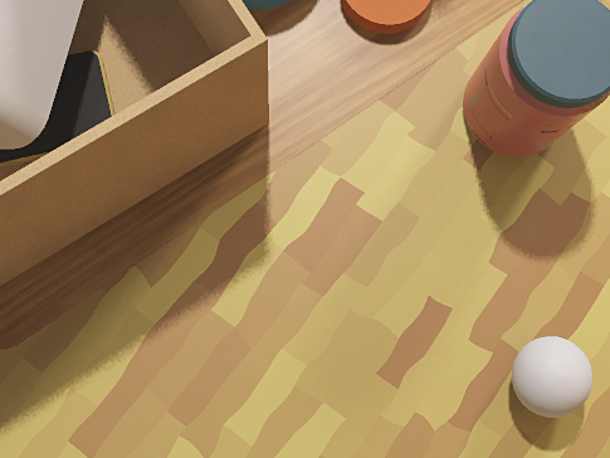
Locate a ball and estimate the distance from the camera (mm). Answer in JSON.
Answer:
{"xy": [552, 376], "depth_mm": 578}

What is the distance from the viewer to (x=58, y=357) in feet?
2.046

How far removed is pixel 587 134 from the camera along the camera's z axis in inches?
26.02

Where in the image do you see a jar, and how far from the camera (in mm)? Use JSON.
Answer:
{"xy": [545, 73], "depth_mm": 524}

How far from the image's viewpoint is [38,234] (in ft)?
1.872

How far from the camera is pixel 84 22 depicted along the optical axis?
25.86 inches

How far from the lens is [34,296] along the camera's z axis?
629 mm

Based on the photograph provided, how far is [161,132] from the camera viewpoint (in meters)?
0.527

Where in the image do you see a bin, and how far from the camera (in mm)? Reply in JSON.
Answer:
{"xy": [3, 27], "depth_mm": 539}

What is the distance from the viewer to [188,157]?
611 mm
